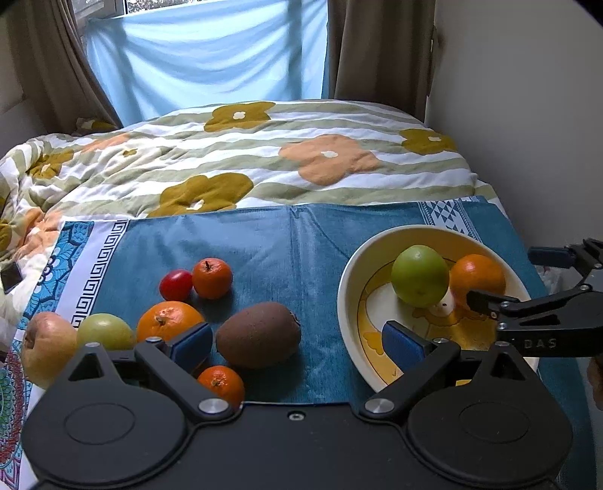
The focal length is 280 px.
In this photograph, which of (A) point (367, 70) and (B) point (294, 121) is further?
(A) point (367, 70)

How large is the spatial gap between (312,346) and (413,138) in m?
0.929

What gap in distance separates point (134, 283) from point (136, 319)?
1.87 inches

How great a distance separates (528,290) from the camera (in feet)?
0.804

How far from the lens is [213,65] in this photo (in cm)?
116.5

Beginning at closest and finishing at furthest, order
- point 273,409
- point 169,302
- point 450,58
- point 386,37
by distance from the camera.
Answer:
point 273,409 → point 169,302 → point 450,58 → point 386,37

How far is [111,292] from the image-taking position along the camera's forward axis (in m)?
0.261

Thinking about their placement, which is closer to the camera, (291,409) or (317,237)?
(291,409)

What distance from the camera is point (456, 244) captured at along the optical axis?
268 millimetres

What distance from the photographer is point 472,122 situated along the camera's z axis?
0.881 meters

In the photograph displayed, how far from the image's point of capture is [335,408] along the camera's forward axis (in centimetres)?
6.2

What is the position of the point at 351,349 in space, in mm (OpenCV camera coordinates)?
(38, 62, 188)

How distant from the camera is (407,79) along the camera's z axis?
113.7 centimetres

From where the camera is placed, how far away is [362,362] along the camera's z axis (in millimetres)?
182

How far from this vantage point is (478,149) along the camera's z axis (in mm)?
893

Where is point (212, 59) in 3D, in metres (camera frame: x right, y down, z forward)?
(-0.440, -1.047, 1.139)

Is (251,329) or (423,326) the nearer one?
(251,329)

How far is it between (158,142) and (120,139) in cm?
19.5

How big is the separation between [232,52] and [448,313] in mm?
1514

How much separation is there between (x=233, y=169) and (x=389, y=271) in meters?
0.599

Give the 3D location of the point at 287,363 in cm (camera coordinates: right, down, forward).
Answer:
(-0.8, 8.2, 21.6)

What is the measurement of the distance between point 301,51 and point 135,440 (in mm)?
1599

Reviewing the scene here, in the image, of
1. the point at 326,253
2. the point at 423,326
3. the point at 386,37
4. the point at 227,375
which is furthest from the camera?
the point at 386,37
